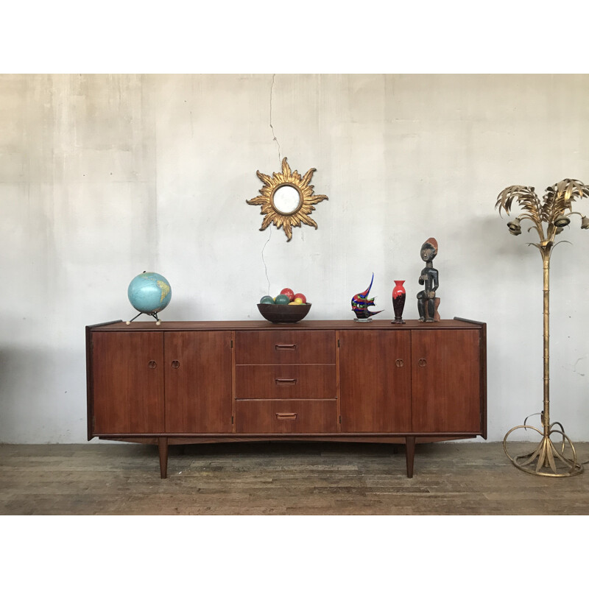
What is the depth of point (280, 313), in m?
3.14
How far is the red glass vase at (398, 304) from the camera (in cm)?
313.7
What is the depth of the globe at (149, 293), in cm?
312.7
